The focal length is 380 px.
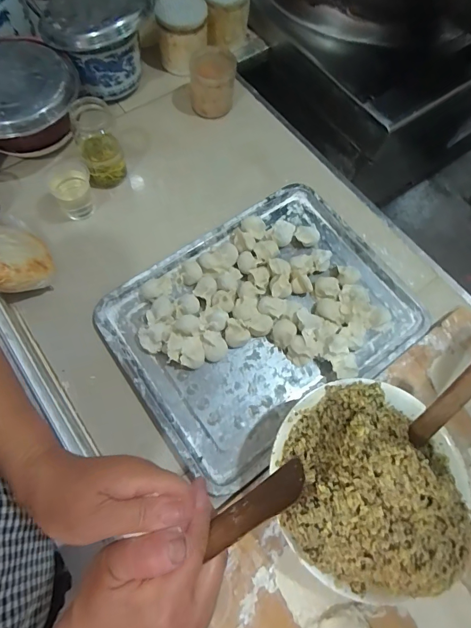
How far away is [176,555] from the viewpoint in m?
0.237

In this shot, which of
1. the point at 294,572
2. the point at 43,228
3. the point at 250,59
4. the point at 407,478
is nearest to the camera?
the point at 407,478

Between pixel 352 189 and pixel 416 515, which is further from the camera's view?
pixel 352 189

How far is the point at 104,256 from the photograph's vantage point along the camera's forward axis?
0.625m

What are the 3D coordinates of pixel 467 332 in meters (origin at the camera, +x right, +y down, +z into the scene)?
(0.347, 0.027, 0.596)

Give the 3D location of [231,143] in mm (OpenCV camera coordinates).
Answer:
(-9, -318, 699)

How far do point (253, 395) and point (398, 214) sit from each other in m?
1.320

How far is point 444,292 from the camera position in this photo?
25.41 inches

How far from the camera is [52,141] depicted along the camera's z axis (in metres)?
0.620

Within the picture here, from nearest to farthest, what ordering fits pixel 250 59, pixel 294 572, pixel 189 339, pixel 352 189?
1. pixel 294 572
2. pixel 189 339
3. pixel 352 189
4. pixel 250 59

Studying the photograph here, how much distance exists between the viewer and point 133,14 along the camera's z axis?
595 mm

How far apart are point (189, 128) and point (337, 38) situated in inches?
17.49

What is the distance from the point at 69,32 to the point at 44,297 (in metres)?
0.434

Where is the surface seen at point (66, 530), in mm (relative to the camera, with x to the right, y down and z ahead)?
(-109, 137, 243)

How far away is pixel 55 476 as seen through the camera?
0.261 metres

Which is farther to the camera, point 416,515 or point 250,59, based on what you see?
point 250,59

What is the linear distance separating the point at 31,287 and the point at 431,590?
57.9cm

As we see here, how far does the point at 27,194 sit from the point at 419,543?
708mm

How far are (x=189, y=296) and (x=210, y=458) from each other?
0.758 feet

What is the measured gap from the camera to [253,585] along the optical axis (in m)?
0.453

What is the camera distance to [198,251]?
2.026ft

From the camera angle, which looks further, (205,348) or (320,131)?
(320,131)

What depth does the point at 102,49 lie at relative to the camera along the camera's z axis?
610mm
